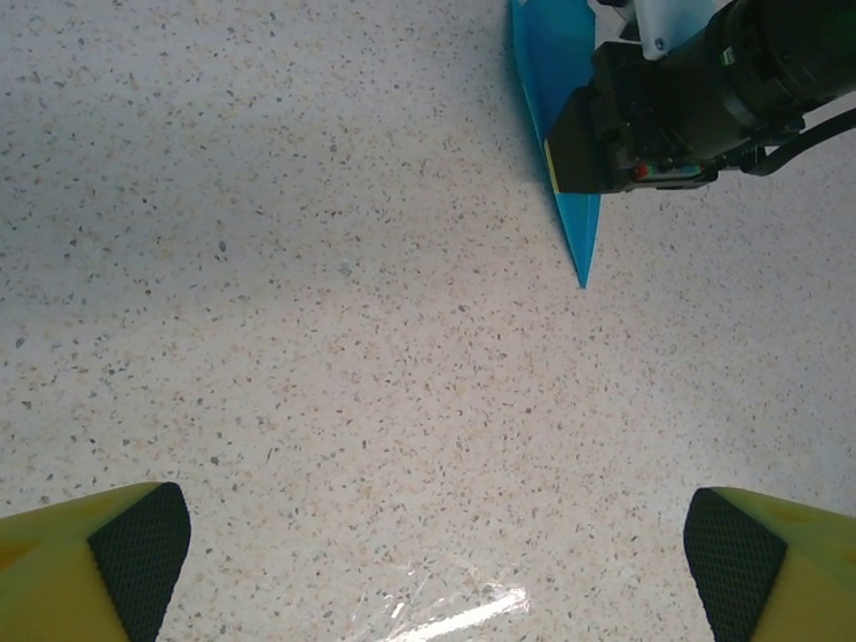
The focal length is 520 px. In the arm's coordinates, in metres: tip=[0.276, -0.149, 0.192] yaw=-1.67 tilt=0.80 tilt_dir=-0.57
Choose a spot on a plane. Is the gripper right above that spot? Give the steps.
Plane: at (562, 80)
Where the gripper would land: (279, 464)
Offset right in the picture ≈ 0.166 m
Offset up in the picture ≈ 0.250 m
Picture right, in the arm's axes = (cos(yaw), sin(yaw)) = (cos(-1.67), sin(-1.67)) = (-0.099, -0.995)
Picture up, in the arm's axes = (-sin(yaw), cos(yaw)) = (0.995, -0.099)
Move = offset right × picture right + offset up × picture up = 0.166 × (-0.099, -0.995) + 0.250 × (0.995, -0.099) = (0.232, -0.190) m
Target = tip + move = (0.276, -0.149) + (0.232, -0.190) = (0.508, -0.339) m
Distance to move = √(0.232² + (-0.190)²) = 0.300 m
Lined up (within 0.02 m)? 0.300 ≥ 0.02, so no
